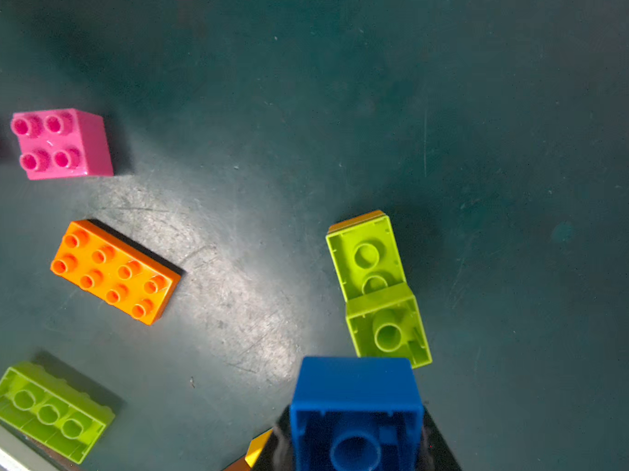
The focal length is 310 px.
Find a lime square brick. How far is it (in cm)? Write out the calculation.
Position in the image: (383, 319)
Edges: (353, 341), (421, 321)
Size in pixels = √((421 − 353)² + (341 − 321)²) = 71 px
True size ≈ 3.5 cm
Depth = focal length × true size ÷ size in pixels = 310 × 3.5 ÷ 71 = 15.3 cm
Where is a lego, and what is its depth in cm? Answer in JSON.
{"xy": [35, 401], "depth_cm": 19.0}
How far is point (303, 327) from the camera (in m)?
0.204
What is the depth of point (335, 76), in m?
0.182
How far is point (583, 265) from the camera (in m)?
0.202
